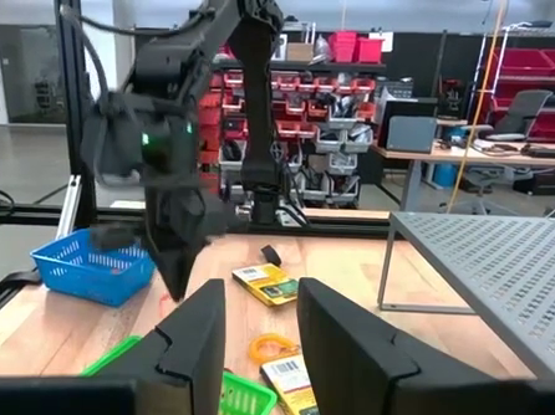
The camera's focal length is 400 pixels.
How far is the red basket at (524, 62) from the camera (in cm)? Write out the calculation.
Physical size ≈ 66.4 cm
Opposite edges: (492, 62), (551, 62)
Size in pixels = 551 − 492 = 59 px
Depth = focal length × physical size ÷ size in pixels = 400 × 66.4 ÷ 59 = 450.2 cm
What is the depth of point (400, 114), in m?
2.20
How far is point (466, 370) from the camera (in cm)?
5.9
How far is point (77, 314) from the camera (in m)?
0.51
